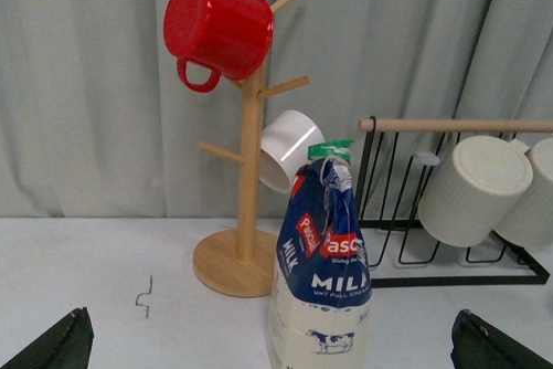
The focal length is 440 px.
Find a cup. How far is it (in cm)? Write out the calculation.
Position in the image: (217, 28)
Opposite edges: (165, 21), (265, 56)
Size in pixels = √((265 − 165)² + (56 − 21)²) = 106 px
True size ≈ 8.9 cm
Depth = focal length × true size ÷ size in pixels = 440 × 8.9 ÷ 106 = 36.9 cm
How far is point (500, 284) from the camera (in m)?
0.519
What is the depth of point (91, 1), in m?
0.450
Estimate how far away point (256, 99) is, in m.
0.425
